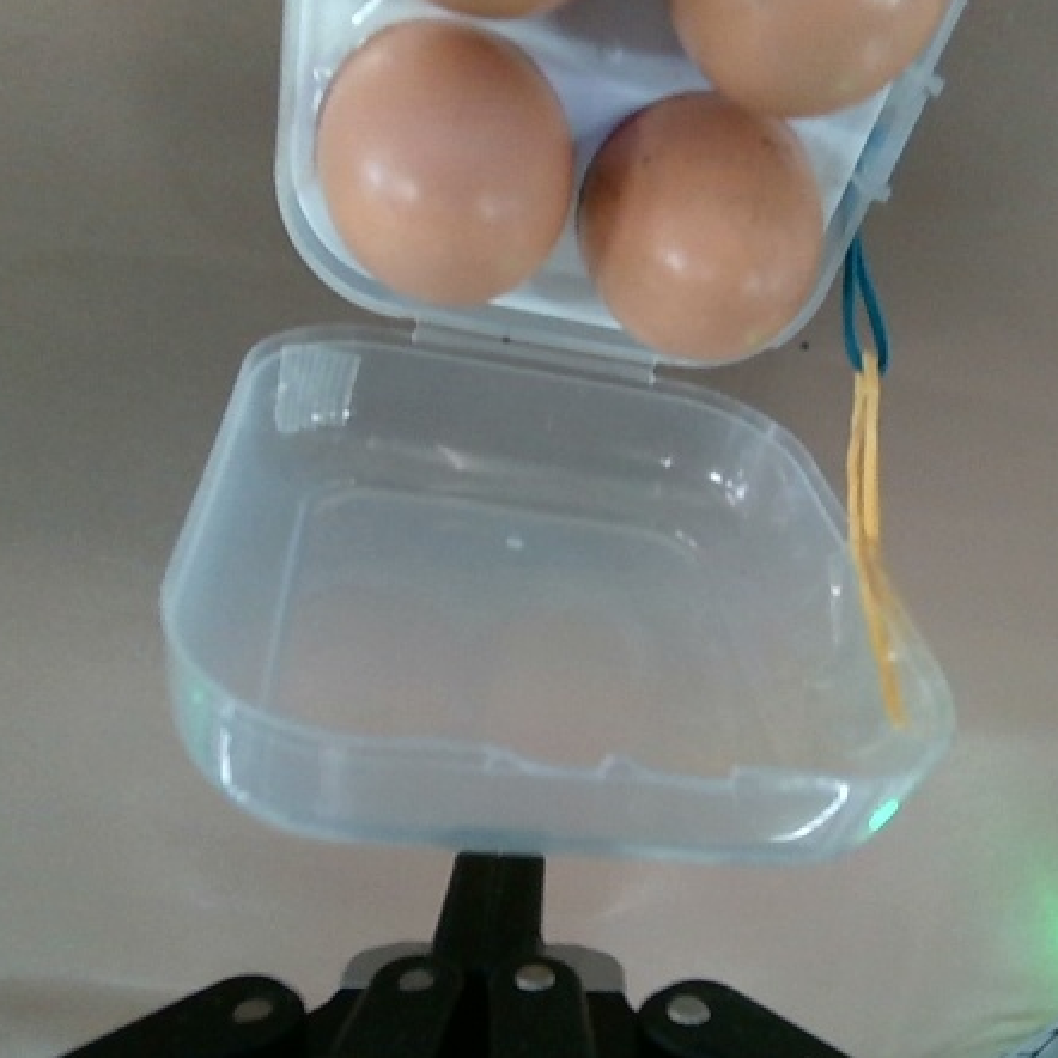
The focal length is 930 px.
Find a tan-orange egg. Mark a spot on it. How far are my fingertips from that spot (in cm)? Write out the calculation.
Where the fingertips would meet: pixel (497, 906), depth ≈ 16.4 cm
Tan-orange egg: pixel (791, 44), depth ≈ 12.5 cm
Ahead = object depth - fingertip depth = 12.5 - 16.4 = -3.9 cm
Right of the fingertips ≈ 4.2 cm
Down from the fingertips ≈ -13.2 cm
Distance = sqrt(ahead^2 + right^2 + down^2) = sqrt((-3.9)^2 + 4.2^2 + (-13.2)^2) = 14.4 cm
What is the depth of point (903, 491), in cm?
25.9
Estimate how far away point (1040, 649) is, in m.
0.316
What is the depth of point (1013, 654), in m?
0.316
